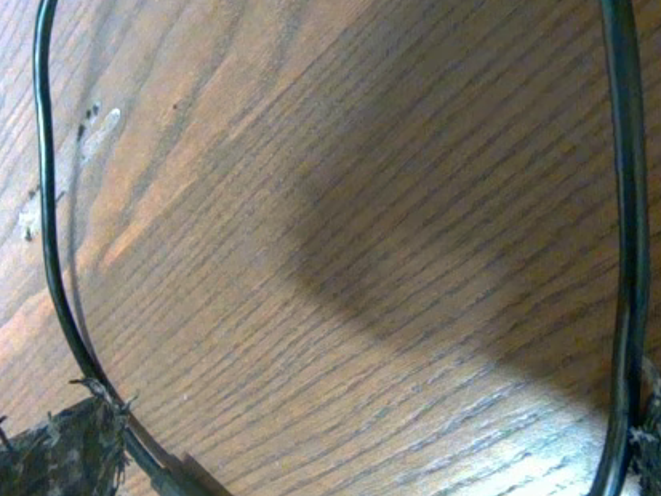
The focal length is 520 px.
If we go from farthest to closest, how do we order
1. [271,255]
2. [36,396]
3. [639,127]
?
[36,396] → [271,255] → [639,127]

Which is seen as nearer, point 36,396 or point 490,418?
point 490,418

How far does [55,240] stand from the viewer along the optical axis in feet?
0.69

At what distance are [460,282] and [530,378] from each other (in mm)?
25

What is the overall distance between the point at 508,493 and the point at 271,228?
8.9 cm

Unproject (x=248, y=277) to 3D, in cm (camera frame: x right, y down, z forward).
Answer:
(-2.3, 0.9, 15.1)

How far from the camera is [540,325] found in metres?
0.10

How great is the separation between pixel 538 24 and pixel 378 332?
77 millimetres

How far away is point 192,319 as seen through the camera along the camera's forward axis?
166 mm

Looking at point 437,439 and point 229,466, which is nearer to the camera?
point 437,439

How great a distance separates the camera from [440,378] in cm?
11.7

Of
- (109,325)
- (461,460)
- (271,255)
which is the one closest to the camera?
(461,460)

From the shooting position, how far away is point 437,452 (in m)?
0.12

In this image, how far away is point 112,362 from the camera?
0.19 metres

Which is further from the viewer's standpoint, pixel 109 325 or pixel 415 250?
pixel 109 325

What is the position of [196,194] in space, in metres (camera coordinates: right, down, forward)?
(-0.041, -0.016, 0.163)

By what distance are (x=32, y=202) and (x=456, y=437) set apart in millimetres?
194

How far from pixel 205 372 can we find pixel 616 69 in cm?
13.6

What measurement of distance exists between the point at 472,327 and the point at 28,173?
0.646 ft

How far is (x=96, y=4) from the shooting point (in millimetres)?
192

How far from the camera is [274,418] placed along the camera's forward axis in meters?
0.15

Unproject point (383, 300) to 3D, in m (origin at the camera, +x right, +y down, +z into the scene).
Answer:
(0.013, 0.013, 0.126)

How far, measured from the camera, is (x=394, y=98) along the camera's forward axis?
12.3cm
